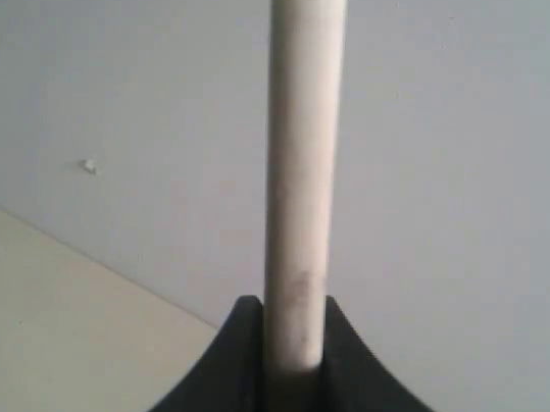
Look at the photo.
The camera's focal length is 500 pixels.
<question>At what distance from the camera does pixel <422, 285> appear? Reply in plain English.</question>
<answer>About 47.8 centimetres.</answer>
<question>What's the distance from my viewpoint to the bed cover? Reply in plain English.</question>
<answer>I don't see the bed cover anywhere in the frame.</answer>
